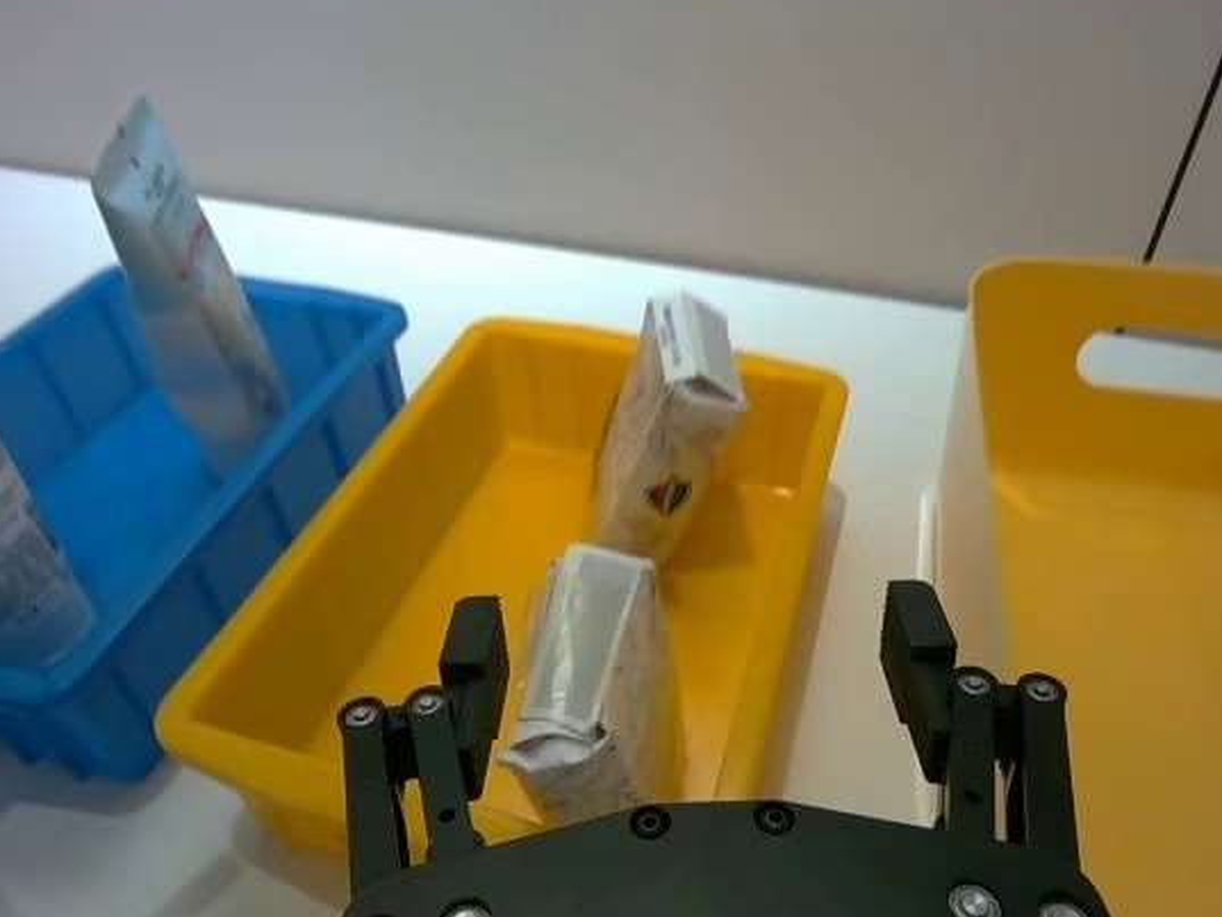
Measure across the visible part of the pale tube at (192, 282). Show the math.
Actual size ≈ 4.0 cm
Edge pixels: (138, 309), (228, 265)
Apparent size = √((228 − 138)² + (309 − 265)²) = 100 px
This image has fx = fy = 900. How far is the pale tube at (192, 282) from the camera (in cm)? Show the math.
Depth = focal length × actual size ÷ apparent size = 900 × 4.0 ÷ 100 = 36.0 cm
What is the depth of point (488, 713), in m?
0.16
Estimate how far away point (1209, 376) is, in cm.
50.7
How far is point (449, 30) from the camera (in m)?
0.55
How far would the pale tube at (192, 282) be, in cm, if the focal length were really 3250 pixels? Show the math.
Depth = focal length × actual size ÷ apparent size = 3250 × 4.0 ÷ 100 = 130.0 cm
